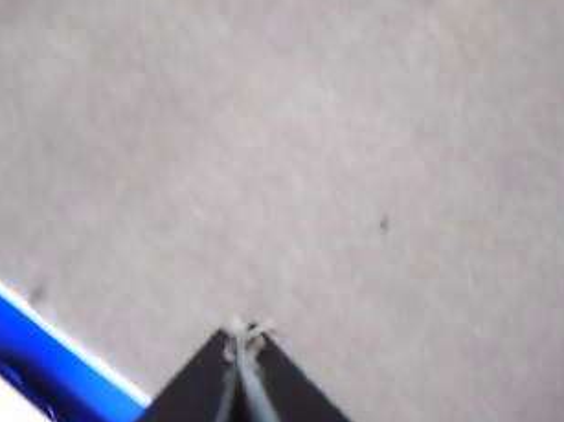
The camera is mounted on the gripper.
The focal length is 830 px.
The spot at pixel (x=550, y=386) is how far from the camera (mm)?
366 mm
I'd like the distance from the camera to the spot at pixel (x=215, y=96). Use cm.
41.2 cm
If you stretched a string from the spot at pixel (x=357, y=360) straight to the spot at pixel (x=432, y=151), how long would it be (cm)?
11.0 cm
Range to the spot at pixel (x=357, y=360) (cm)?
36.8 cm
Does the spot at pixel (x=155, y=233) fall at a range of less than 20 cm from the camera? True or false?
False
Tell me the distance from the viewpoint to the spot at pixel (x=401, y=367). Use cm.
36.7 cm
